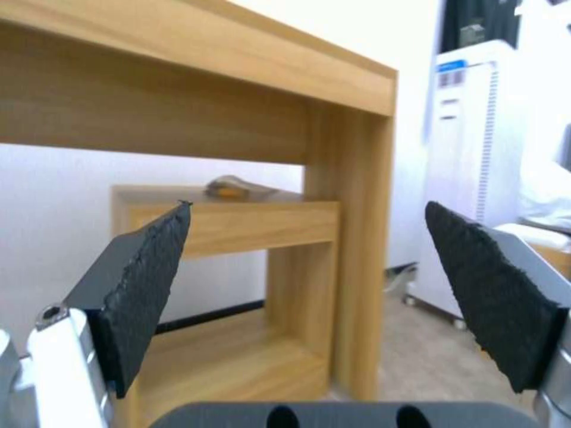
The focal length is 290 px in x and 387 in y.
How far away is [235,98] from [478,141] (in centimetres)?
106.4

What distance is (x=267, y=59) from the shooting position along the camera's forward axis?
0.554 m

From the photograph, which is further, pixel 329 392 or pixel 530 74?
pixel 530 74

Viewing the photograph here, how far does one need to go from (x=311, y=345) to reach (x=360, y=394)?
18.8 centimetres

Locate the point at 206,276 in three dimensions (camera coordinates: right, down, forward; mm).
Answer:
(-327, 188, 1167)

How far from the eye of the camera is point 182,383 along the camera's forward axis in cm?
79.0

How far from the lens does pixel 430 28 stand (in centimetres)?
200.3

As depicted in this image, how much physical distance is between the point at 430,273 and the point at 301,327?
2.751 feet

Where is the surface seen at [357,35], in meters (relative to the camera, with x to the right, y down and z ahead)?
(0.388, -0.740, 1.587)

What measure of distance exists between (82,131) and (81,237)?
447mm

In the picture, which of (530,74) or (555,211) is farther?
(555,211)

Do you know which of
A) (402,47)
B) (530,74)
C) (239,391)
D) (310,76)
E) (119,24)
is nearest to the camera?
(119,24)

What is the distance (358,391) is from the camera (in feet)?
2.997

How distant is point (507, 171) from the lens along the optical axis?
1.340 metres

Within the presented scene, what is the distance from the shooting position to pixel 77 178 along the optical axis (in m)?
0.914

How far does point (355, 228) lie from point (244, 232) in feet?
1.216

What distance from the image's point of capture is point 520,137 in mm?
1377

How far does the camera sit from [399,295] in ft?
5.638

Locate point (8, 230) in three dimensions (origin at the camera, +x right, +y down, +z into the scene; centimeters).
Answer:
(-81.1, 3.4, 83.3)

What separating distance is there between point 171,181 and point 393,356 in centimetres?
101.1

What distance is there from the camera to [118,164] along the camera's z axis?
978 millimetres

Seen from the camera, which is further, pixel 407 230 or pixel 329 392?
pixel 407 230

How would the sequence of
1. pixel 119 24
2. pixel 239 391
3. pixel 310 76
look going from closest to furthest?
pixel 119 24 < pixel 310 76 < pixel 239 391
